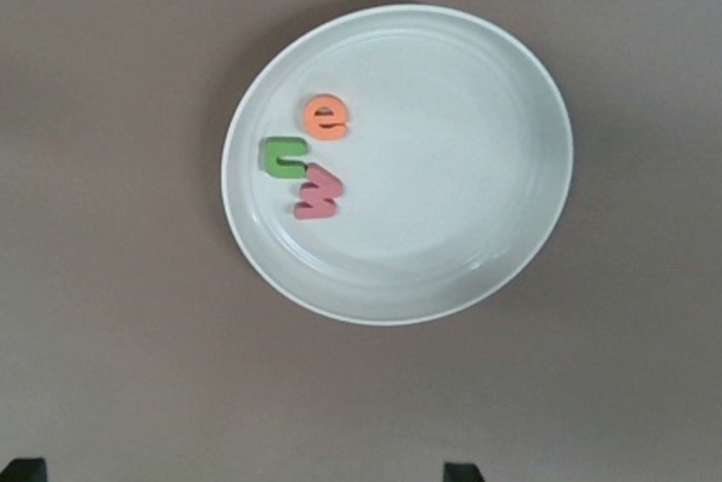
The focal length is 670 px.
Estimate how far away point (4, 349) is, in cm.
47.7
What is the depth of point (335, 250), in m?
0.428
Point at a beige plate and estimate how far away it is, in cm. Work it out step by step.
Pixel: (499, 248)
Opposite edges: (220, 165), (572, 165)
Apparent size = 572 − 220 = 352 px
Real size ≈ 19.8 cm
Distance = focal length × real size / apparent size = 670 × 19.8 / 352 = 37.7 cm
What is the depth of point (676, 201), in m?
0.413
